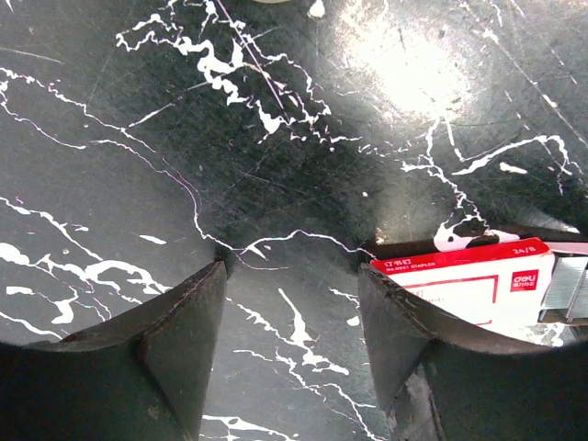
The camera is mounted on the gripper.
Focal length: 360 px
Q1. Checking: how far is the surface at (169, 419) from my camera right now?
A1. 3 inches

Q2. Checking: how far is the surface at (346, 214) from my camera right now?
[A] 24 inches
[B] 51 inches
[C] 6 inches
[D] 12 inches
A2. C

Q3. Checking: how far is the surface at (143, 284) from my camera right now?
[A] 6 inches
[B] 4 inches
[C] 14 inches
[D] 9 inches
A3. A

